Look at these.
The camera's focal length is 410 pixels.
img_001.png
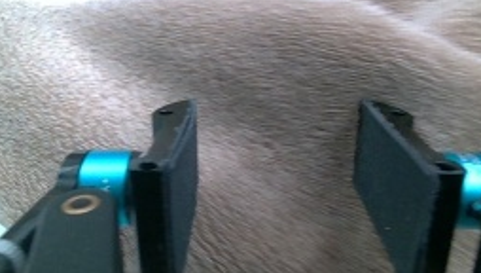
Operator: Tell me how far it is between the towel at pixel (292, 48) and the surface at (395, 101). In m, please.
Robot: 0.032 metres
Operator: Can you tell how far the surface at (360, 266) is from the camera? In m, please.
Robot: 0.116 metres
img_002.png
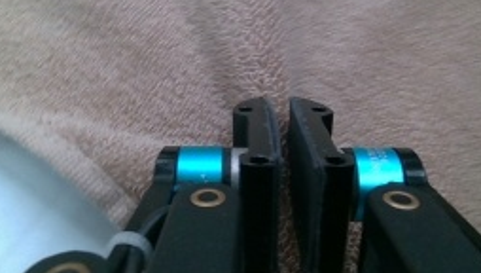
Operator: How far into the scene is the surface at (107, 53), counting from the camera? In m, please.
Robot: 0.115 metres
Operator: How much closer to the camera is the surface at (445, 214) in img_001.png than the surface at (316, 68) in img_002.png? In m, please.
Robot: 0.051 metres
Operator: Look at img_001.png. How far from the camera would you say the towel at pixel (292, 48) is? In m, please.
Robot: 0.117 metres
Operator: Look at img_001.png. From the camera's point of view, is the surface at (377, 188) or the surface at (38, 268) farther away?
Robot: the surface at (377, 188)
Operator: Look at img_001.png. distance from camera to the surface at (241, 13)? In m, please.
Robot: 0.126 metres
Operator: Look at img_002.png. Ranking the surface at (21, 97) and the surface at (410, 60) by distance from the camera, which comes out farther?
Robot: the surface at (410, 60)
